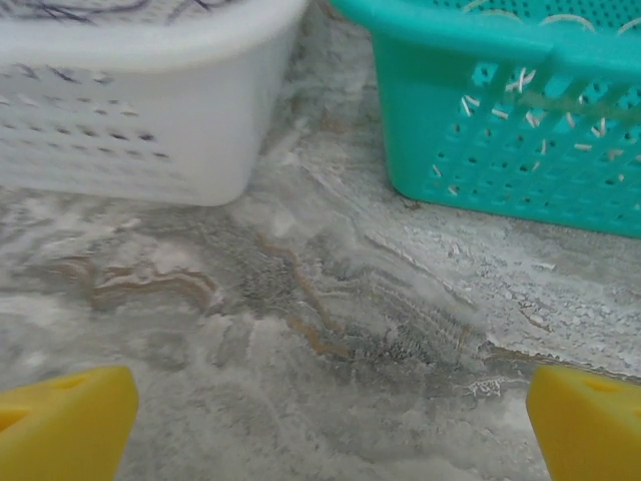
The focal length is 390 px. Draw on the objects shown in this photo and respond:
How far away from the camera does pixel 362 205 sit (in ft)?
0.65

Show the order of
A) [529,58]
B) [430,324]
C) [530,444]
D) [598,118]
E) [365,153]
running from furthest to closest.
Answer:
1. [365,153]
2. [430,324]
3. [530,444]
4. [598,118]
5. [529,58]

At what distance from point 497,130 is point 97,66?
0.390ft

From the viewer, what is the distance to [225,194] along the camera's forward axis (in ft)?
0.61

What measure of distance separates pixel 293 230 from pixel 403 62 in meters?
0.09

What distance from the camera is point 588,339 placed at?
16.1cm

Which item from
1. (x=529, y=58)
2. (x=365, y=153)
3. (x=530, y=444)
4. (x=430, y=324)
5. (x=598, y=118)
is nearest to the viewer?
(x=529, y=58)

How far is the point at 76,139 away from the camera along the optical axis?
0.440ft

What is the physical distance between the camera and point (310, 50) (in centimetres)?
27.5

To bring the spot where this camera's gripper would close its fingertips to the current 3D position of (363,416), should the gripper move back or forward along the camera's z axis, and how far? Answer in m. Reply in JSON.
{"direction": "forward", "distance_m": 0.049}

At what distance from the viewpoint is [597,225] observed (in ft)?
0.60

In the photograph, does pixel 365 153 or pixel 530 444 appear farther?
pixel 365 153

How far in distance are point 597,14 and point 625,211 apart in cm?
23.8

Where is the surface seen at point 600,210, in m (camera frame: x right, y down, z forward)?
(0.120, -0.013, 0.170)

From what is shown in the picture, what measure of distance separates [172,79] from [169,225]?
0.335 feet

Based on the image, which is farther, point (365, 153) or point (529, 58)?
point (365, 153)

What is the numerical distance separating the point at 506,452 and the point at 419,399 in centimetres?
3.4

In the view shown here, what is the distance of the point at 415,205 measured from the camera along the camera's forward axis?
0.650ft

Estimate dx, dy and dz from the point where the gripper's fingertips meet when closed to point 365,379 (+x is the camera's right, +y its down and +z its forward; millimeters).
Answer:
(14, 18, 57)

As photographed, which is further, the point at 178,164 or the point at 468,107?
the point at 178,164

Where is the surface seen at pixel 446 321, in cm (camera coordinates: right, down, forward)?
(5.0, 3.3, 16.4)

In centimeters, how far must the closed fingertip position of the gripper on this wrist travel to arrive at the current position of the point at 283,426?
5.8

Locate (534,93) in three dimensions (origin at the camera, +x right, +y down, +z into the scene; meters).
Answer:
(0.061, -0.043, 0.114)

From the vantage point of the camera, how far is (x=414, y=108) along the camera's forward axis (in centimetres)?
13.8

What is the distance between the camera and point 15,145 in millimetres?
143

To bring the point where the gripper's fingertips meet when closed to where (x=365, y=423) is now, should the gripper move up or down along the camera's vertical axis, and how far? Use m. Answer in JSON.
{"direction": "down", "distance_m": 0.031}

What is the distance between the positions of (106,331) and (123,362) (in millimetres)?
16
